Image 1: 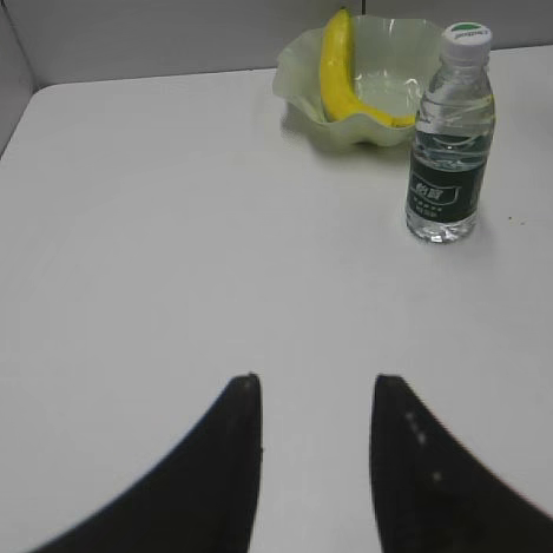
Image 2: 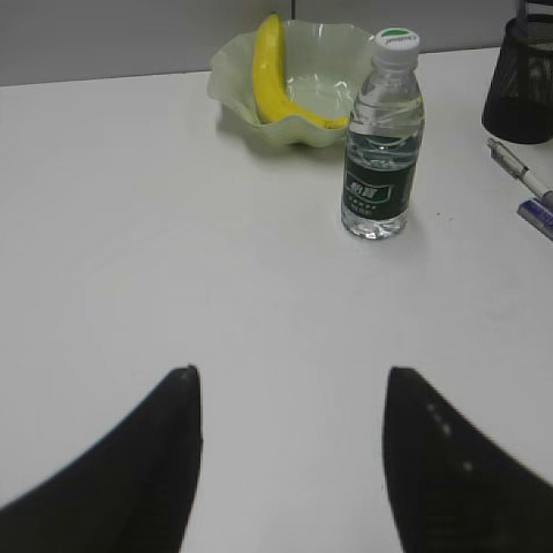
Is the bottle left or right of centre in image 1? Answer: Right.
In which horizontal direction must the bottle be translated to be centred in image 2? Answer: Left.
